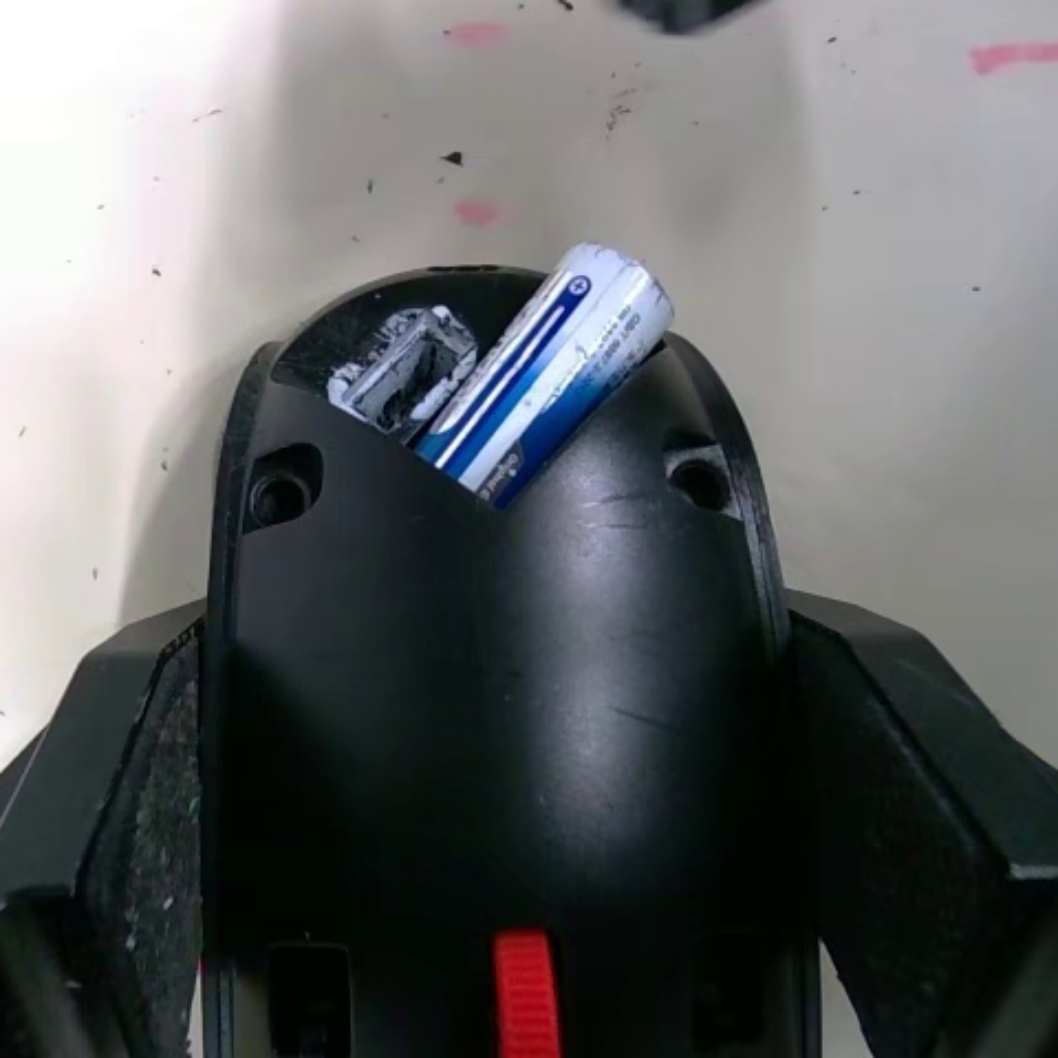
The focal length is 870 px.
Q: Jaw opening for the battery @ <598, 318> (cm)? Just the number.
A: 1.3
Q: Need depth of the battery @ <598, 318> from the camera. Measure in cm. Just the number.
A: 9.3
